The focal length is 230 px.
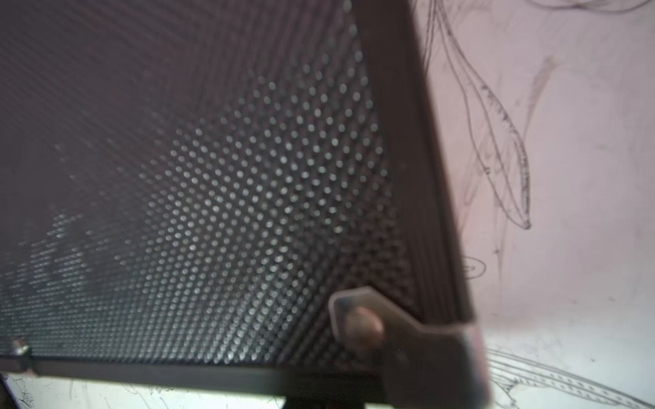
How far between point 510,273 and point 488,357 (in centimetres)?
3.5

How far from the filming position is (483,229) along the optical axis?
86 millimetres

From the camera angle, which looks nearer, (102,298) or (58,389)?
(102,298)

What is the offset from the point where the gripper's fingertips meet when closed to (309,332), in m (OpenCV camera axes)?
(-0.003, -0.028, -0.053)

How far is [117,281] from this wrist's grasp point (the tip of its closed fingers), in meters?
0.072

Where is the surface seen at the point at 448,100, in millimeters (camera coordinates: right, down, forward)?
(45, -33, 82)

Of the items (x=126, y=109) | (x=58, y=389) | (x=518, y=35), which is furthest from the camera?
(x=58, y=389)

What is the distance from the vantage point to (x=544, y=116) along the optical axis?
0.074 meters

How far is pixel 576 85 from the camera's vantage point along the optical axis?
0.231 ft

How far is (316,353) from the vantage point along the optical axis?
42 millimetres

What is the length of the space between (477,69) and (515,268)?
0.068 m

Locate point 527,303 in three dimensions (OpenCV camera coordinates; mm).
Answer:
(77, 36, 85)

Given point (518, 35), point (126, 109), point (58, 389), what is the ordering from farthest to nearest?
point (58, 389) > point (518, 35) > point (126, 109)

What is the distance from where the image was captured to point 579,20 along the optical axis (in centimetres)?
6.8

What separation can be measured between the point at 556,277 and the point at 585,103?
5.4cm

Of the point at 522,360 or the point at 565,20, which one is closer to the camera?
the point at 565,20

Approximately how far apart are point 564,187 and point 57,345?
17.7 cm

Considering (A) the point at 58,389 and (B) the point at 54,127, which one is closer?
(B) the point at 54,127

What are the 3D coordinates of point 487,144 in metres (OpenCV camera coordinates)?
(0.058, -0.018, 0.080)

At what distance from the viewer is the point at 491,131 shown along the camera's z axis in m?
0.079

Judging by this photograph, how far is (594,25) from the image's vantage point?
0.220 feet

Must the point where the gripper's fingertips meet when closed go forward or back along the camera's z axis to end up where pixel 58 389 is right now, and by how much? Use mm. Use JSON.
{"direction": "forward", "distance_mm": 135}

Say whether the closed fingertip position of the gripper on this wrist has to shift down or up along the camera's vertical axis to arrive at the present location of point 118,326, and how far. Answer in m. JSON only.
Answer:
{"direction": "up", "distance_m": 0.018}

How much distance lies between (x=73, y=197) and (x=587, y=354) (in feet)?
0.567

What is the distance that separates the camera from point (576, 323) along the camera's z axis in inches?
3.21

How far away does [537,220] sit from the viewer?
0.261 feet
